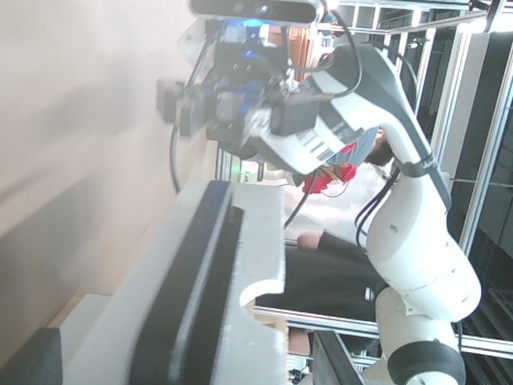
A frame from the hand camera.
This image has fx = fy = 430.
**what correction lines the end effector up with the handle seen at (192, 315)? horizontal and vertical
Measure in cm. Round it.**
0 centimetres to the right and 1 centimetre up, roughly.

